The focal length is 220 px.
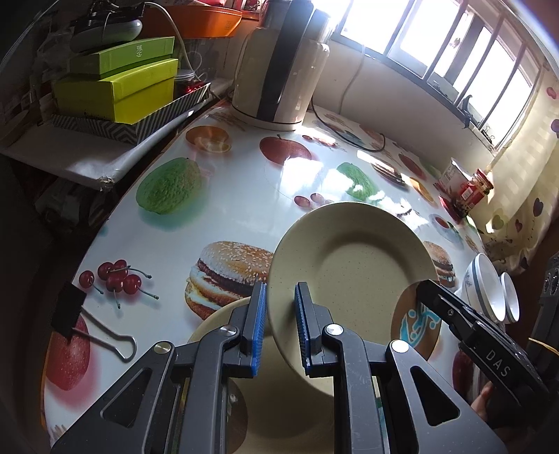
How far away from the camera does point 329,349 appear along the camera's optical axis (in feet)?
0.23

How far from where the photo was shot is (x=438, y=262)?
10.88 inches

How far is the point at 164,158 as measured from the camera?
23.8 centimetres

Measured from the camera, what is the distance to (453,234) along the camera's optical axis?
34.7cm

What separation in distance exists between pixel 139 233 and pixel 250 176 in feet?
0.47

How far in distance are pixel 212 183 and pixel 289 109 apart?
0.645ft

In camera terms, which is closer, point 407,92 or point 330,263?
point 330,263

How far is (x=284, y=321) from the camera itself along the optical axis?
0.11m

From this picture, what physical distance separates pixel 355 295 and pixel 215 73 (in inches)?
24.23

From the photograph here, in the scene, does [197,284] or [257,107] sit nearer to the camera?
[197,284]

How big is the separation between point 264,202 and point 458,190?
532mm

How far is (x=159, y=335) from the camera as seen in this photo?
13.6 centimetres

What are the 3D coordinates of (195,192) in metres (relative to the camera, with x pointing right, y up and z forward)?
(-0.091, 0.046, 0.220)

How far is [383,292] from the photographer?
0.469 ft

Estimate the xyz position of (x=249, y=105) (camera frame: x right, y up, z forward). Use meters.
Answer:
(-0.048, 0.215, 0.309)

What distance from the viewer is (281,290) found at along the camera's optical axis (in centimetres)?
12.1
